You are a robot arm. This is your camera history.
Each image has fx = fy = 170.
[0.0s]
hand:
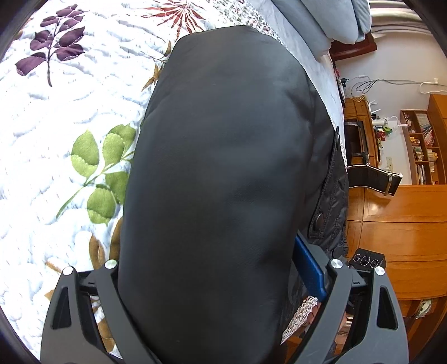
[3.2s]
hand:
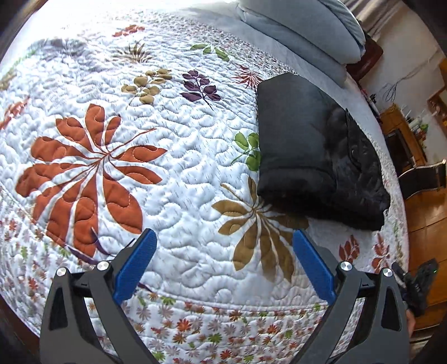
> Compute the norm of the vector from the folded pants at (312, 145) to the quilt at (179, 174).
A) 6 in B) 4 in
A)
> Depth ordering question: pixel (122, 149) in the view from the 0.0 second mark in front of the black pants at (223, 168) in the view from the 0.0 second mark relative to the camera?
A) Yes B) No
B)
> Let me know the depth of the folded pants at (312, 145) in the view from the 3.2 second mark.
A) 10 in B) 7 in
B)
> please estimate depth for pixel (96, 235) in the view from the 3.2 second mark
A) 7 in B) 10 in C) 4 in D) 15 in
C)
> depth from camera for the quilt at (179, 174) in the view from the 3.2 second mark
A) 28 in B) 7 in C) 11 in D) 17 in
B)
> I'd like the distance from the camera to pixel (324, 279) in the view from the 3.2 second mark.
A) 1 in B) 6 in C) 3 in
C)
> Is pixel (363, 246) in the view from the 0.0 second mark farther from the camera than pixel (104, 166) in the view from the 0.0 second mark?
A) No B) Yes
B)
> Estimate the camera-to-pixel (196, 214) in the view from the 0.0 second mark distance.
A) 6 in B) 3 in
B)
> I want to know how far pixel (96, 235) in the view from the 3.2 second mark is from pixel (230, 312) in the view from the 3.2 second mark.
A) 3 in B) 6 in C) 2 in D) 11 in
B)
